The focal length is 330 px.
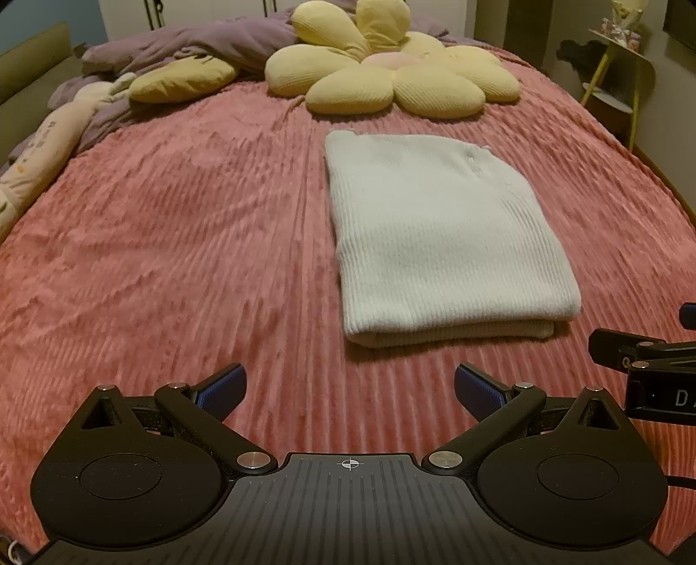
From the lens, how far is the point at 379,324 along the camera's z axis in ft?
0.748

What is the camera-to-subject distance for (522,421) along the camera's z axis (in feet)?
0.247

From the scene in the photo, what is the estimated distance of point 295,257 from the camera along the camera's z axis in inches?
12.18

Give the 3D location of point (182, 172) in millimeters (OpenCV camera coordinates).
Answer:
(-258, -178, 438)

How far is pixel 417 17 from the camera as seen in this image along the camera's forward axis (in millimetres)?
890

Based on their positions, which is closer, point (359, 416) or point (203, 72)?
point (359, 416)

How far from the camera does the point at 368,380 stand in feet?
0.778

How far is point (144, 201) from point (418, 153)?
1.295 feet

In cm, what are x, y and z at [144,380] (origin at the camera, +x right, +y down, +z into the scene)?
(-18.2, 8.3, 24.1)

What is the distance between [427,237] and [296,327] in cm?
13.2

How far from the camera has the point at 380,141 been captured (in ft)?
1.246

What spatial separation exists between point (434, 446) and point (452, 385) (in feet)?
0.160

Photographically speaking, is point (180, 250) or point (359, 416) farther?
point (180, 250)

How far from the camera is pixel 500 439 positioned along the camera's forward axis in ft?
0.225

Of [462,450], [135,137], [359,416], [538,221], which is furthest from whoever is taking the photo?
[135,137]

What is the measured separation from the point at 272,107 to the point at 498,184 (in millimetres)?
457

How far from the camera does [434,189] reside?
31.0 centimetres

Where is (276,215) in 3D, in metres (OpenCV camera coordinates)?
(-0.083, -0.082, 0.361)

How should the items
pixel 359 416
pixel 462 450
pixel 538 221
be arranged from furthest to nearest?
pixel 538 221, pixel 359 416, pixel 462 450

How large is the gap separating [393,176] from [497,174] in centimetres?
12.7

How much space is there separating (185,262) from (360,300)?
0.710 feet

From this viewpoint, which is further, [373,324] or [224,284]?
[224,284]

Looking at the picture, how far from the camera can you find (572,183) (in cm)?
37.2
